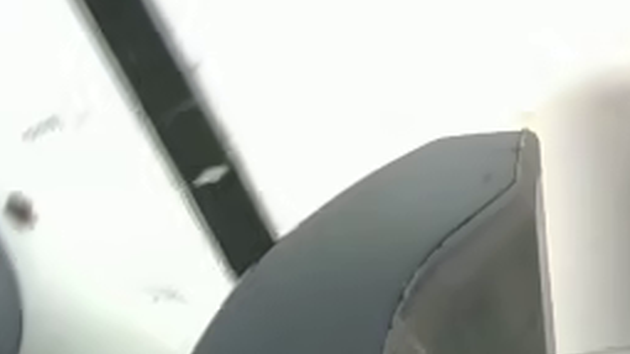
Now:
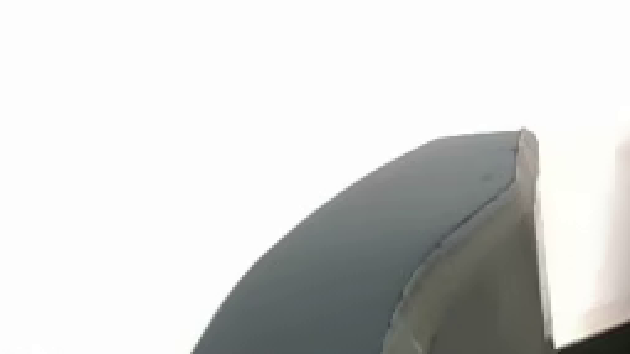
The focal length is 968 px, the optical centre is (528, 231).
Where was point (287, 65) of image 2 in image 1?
out of view
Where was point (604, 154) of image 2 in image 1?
out of view
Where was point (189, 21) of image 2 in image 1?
out of view
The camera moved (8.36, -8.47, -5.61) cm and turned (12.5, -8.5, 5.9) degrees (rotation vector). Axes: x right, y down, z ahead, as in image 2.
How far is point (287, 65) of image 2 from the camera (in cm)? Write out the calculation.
In image 1: out of view, so can't triangulate
Depth ≈ 21.3 cm
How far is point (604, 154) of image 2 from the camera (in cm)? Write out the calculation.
In image 1: out of view, so can't triangulate
Depth ≈ 19.7 cm
